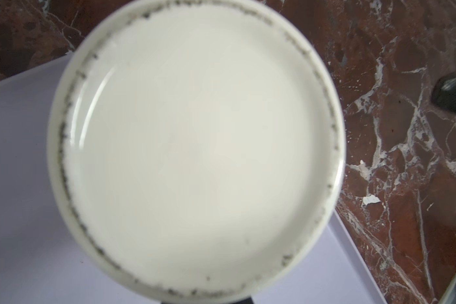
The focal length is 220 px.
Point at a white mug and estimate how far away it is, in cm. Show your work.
Pixel: (195, 136)
Opposite edges: (85, 39), (307, 252)
Apparent size = √((307 − 85)² + (252 − 39)²) = 308 px
Real size ≈ 7.4 cm
Depth = focal length × real size ÷ apparent size = 220 × 7.4 ÷ 308 = 5.3 cm
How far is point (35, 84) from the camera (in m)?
0.164
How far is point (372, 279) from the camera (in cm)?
22.7
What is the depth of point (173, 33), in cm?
5.4
